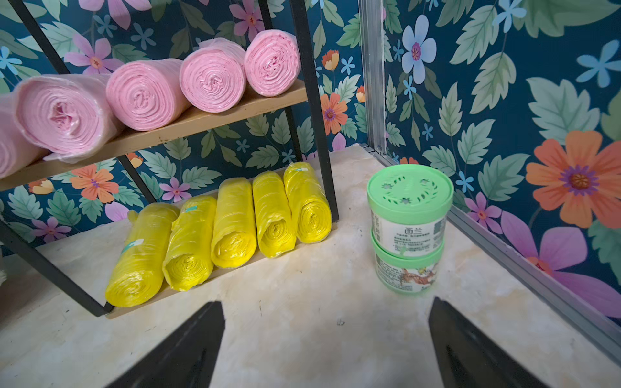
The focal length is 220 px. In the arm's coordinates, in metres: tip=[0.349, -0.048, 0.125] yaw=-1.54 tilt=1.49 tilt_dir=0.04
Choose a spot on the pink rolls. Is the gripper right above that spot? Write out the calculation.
Pink rolls: pixel (144, 94)
Going straight down, the gripper lands: below the picture
Error right in the picture: about -0.127 m
Error up in the picture: about 0.126 m
Picture right, in the arm's axes = (cos(yaw), sin(yaw)) = (cos(-1.54), sin(-1.54)) = (0.031, -1.000)
Picture up, in the arm's axes = (-sin(yaw), cos(yaw)) = (1.000, 0.031)
Move = error right * picture right + error up * picture up = -0.127 * (0.031, -1.000) + 0.126 * (1.000, 0.031) = (0.122, 0.131) m
Goal = tip + move = (0.349, -0.048) + (0.122, 0.131) = (0.471, 0.083) m
Length of the move = sqrt(0.122^2 + 0.131^2) = 0.179 m
Lined up (within 0.02 m)? 0.179 >= 0.02, so no
